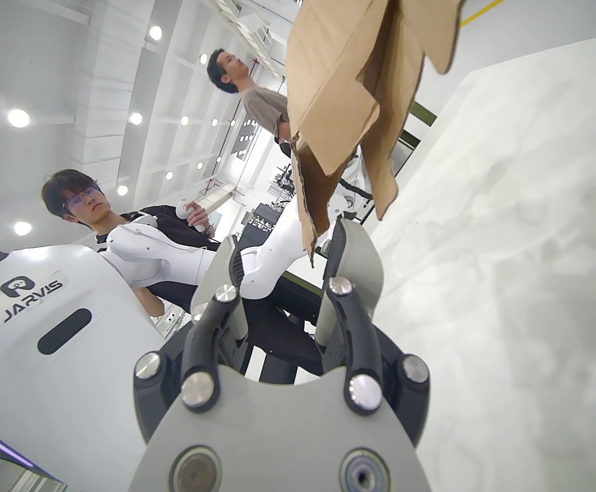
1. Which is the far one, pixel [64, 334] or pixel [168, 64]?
pixel [168, 64]
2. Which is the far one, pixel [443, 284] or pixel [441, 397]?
pixel [443, 284]
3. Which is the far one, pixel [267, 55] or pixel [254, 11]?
pixel [267, 55]
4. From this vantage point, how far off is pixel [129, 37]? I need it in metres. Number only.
3.33
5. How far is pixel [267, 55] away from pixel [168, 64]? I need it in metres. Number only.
3.06
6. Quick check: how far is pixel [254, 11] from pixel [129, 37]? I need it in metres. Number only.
3.10
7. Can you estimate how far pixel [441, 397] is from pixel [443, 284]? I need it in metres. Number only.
0.15
